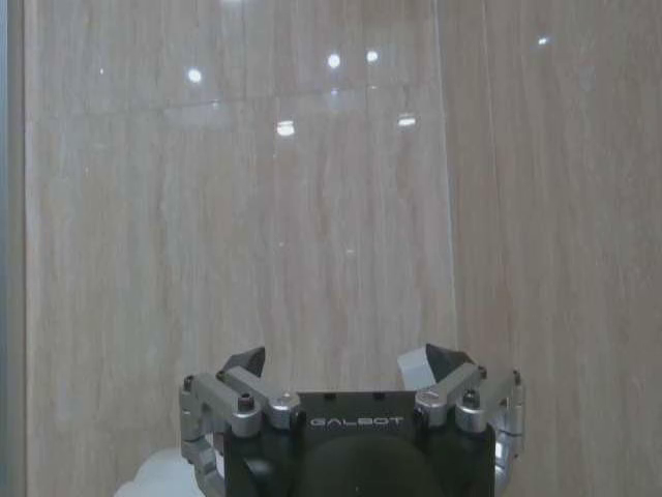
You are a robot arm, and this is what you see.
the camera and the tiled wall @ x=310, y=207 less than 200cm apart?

Yes

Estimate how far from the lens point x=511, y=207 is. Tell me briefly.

The camera is 51.3cm from point x=511, y=207.

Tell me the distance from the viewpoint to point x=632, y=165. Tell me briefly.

Estimated at 30.3cm.

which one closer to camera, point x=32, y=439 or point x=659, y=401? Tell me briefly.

Point x=659, y=401 is closer to the camera.

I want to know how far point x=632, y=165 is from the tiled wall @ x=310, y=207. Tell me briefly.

Approximately 60.2cm.

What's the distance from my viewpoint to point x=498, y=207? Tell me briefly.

Estimated at 55.6cm.

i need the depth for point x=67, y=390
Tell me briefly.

About 78.6cm from the camera.

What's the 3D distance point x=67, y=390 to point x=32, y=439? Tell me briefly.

Roughly 11.9cm.

